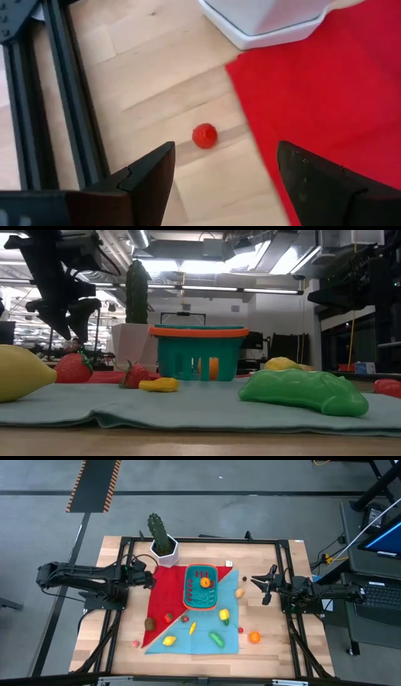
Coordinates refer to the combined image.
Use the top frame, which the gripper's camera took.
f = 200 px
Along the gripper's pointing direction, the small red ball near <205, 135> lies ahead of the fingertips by 5.8 centimeters.
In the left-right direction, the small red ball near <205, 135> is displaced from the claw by 0.8 centimeters to the left.
